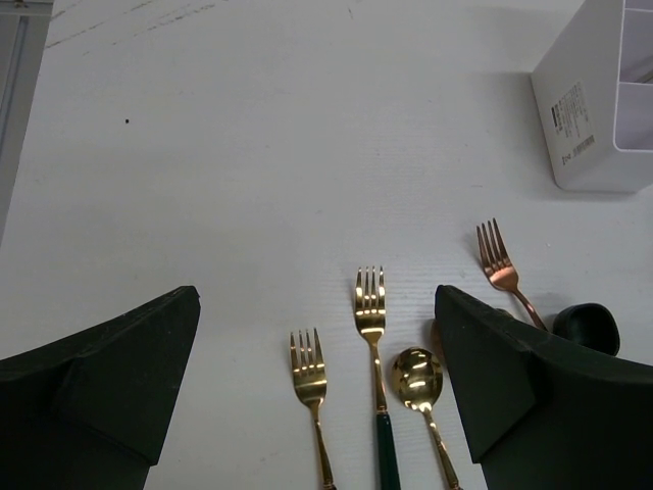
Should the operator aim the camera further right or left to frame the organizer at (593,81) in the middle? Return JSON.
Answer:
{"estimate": "right"}
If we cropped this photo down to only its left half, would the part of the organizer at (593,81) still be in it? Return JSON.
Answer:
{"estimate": "no"}
